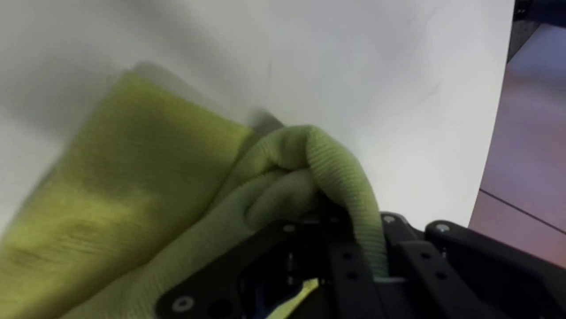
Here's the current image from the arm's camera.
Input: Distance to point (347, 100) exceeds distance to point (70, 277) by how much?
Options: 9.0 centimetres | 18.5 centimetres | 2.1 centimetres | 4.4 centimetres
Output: 4.4 centimetres
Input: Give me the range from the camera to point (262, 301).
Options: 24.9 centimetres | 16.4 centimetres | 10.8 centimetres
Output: 10.8 centimetres
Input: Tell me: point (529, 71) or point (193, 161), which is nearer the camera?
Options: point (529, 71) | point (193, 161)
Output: point (193, 161)
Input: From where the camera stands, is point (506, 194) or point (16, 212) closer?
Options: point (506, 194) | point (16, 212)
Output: point (16, 212)
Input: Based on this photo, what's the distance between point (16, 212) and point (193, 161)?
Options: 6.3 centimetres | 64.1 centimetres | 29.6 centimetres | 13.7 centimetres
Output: 6.3 centimetres
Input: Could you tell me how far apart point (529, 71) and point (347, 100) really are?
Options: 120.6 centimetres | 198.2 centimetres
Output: 198.2 centimetres
